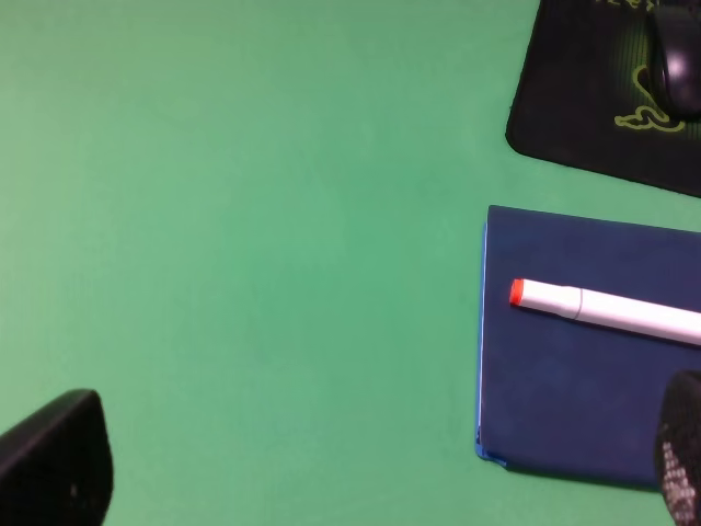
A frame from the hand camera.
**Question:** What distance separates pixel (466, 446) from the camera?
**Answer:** 0.36 m

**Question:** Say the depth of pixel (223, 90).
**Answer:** 0.49 m

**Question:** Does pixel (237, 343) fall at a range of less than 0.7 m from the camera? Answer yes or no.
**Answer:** Yes

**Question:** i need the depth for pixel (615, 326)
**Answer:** 0.38 m

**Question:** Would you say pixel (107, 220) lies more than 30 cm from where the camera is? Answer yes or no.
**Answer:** Yes

